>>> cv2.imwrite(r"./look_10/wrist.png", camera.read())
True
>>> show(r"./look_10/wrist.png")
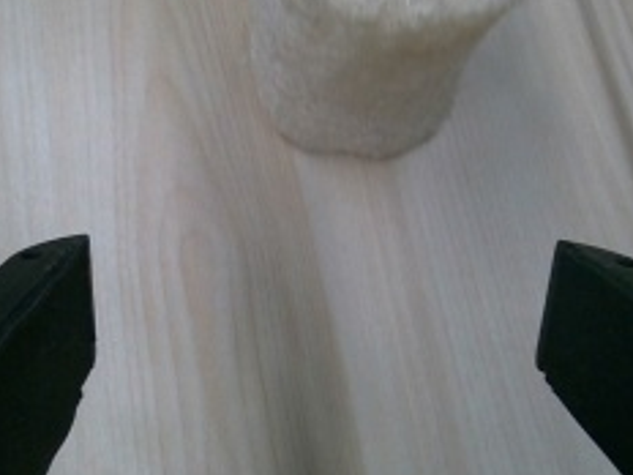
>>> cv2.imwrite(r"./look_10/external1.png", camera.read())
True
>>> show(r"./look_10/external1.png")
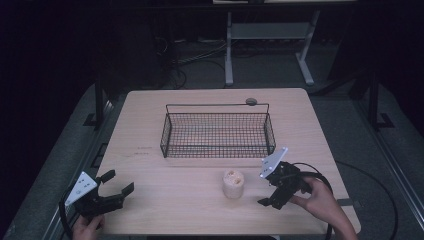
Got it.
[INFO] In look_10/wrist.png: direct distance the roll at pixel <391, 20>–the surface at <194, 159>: 86mm
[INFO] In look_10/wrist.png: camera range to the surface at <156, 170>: 175mm
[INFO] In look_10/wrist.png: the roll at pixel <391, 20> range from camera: 109mm
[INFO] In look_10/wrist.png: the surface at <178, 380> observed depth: 165mm
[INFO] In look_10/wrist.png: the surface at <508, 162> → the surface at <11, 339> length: 155mm
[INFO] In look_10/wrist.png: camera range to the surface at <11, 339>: 67mm
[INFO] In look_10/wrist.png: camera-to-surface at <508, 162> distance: 185mm
